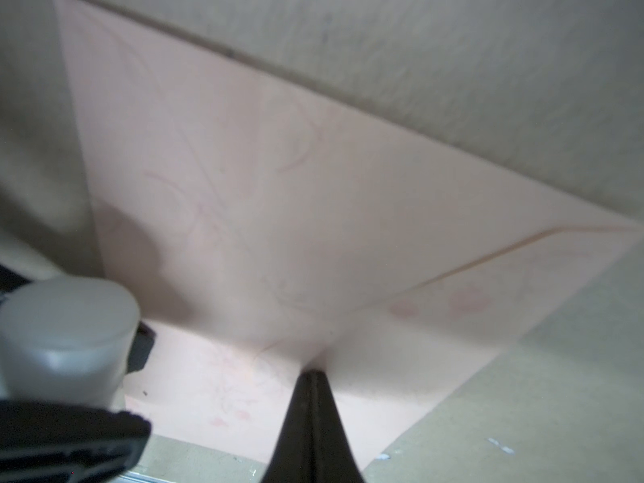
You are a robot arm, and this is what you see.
Q1. Estimate how far from the lens the spot at pixel <73, 172> is.
A) 11.6cm
B) 5.8cm
A1. B

Q2. In terms of distance from the camera, does the spot at pixel <261, 322> exceed the spot at pixel <427, 243>?
A) Yes
B) No
A2. A

Q3. please estimate depth for the spot at pixel <160, 70>
A) 2.5cm
B) 4.6cm
C) 1.3cm
A3. B

Q4. camera to the spot at pixel <529, 437> distance pls
A) 4.7cm
B) 21.3cm
C) 45.6cm
D) 10.0cm
A4. D

Q5. Please tell me the depth of the spot at pixel <281, 309> as seen from the camera.
A) 5.2cm
B) 7.6cm
A5. B

Q6. Depth reading at the spot at pixel <468, 326>?
A) 10.9cm
B) 16.6cm
C) 7.2cm
A6. C

Q7. So how far is the spot at pixel <160, 70> from the spot at pixel <261, 322>?
A) 3.1cm
B) 6.2cm
C) 12.3cm
A7. B

Q8. Determine the distance from the spot at pixel <281, 309> to the spot at pixel <529, 437>.
A) 17.9cm
B) 10.0cm
A8. B

